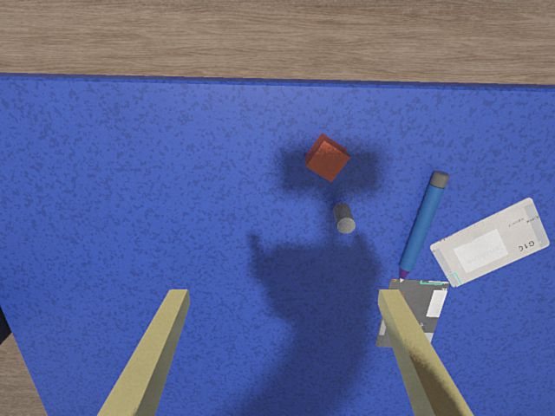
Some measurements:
range to the block seen at x=326, y=158: 25 cm
range to the card seen at x=491, y=243: 30 cm
range to the marker seen at x=423, y=222: 28 cm
range to the spot at x=315, y=178: 28 cm
